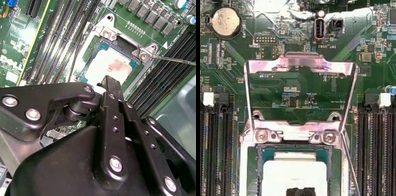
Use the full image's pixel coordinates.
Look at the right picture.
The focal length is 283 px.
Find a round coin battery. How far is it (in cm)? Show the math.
Position in the image: (227, 22)
Edges: (216, 10), (235, 36)
Span in the image = √((235 − 216)² + (36 − 10)²) = 32 px
Real span ≈ 2.3 cm
Distance from the camera = focal length × real span ÷ span in the image = 283 × 2.3 ÷ 32 = 20.3 cm
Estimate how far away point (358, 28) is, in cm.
20.3
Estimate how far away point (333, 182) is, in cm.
19.6
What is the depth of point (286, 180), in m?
0.19
